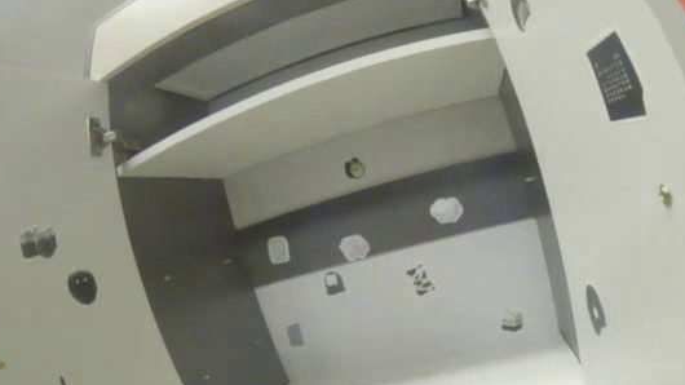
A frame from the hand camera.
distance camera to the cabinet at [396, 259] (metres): 0.538
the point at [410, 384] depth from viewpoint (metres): 0.446
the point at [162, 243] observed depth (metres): 0.456
